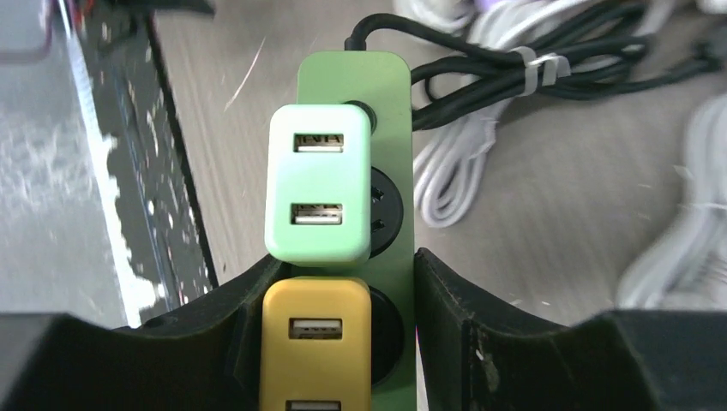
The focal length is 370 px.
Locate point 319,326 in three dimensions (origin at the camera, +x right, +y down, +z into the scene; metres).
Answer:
(-0.010, 0.028, 0.090)

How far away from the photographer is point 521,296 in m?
0.281

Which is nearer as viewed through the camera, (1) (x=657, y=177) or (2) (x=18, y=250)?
(1) (x=657, y=177)

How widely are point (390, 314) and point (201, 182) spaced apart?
0.330 metres

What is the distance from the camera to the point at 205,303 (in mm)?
89

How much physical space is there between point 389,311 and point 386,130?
6.4cm

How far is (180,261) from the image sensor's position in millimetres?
400

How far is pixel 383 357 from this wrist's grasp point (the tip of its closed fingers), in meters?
0.043

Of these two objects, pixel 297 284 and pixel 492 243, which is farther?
pixel 492 243

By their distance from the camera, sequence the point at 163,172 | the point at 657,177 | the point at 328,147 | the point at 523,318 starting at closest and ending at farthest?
the point at 523,318 < the point at 328,147 < the point at 657,177 < the point at 163,172

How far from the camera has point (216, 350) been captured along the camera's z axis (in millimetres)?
66

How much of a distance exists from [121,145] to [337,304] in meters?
0.454

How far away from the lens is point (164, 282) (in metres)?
0.405

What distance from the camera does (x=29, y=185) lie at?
0.492 metres

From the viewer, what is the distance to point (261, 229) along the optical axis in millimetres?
365

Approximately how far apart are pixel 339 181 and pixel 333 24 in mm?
299

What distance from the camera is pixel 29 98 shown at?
0.498 meters

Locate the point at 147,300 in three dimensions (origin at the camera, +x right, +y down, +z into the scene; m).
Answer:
(-0.238, 0.101, 0.413)

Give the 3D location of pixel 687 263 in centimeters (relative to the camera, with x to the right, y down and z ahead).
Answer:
(20.1, 3.2, 22.4)

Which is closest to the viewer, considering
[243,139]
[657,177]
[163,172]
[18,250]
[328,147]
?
[328,147]

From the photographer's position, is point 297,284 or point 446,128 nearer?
point 297,284

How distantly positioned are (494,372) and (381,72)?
0.372 feet

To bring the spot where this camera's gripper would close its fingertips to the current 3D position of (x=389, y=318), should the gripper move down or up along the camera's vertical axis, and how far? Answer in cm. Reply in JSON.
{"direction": "down", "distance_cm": 1.8}

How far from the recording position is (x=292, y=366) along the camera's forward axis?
0.087 metres

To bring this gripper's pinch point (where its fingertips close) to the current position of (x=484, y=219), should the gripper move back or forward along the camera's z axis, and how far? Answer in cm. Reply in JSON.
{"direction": "forward", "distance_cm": 14.3}

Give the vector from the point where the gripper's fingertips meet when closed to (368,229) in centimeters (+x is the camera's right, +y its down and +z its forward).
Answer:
(0.5, -1.3, -5.4)

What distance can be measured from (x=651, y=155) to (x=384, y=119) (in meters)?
0.228
